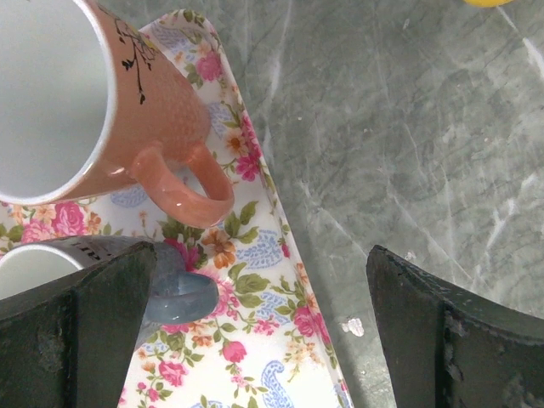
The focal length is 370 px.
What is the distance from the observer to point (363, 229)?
8.11 inches

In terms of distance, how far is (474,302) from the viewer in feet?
0.284

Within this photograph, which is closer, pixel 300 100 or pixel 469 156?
pixel 469 156

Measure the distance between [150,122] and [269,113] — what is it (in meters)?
0.089

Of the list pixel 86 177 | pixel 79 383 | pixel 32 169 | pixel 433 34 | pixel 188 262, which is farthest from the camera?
pixel 188 262

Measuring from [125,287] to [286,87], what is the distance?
0.143 metres

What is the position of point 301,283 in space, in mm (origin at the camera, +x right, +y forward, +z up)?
(17, 207, -45)

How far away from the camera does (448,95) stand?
0.188 meters

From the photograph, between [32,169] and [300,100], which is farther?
[300,100]

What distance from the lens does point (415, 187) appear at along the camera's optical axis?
196 millimetres

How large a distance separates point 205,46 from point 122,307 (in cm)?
16.3

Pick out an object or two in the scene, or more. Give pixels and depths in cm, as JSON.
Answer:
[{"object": "floral tray", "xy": [270, 341], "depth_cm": 22.3}]

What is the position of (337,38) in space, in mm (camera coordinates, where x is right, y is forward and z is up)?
(36, 201, 91)

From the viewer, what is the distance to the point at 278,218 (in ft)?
0.681

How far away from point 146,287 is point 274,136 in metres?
0.115

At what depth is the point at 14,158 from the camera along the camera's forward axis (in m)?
0.156

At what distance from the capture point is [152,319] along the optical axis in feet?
0.538

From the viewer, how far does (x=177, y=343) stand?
0.242 meters
